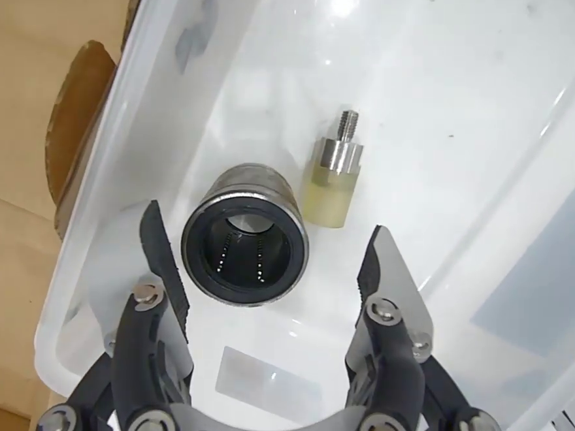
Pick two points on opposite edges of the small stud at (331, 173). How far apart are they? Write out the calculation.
True span ≈ 6.2 cm
Opposite edges: (317, 225), (350, 110)
Span in pixels = √((350 - 317)² + (225 - 110)²) = 120 px
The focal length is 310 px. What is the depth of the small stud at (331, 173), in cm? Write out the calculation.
Distance = focal length × true span / span in pixels = 310 × 6.2 / 120 = 16.0 cm
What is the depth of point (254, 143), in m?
0.174
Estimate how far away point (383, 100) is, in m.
0.168
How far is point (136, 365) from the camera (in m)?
0.072
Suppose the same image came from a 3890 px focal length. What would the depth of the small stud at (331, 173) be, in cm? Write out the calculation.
Distance = focal length × true span / span in pixels = 3890 × 6.2 / 120 = 201.0 cm
